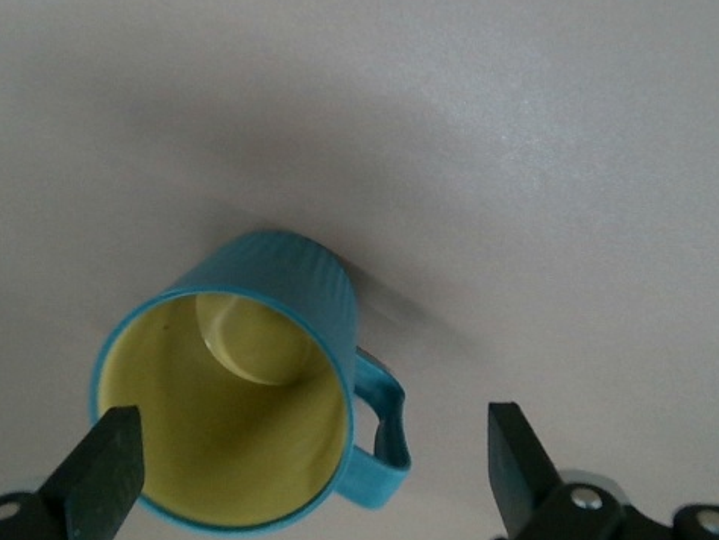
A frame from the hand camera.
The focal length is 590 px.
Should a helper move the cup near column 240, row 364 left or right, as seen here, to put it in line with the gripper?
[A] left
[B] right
[B] right

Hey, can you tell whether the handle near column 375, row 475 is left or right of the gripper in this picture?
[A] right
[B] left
[A] right

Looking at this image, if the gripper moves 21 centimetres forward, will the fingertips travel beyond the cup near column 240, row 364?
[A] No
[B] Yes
[B] Yes

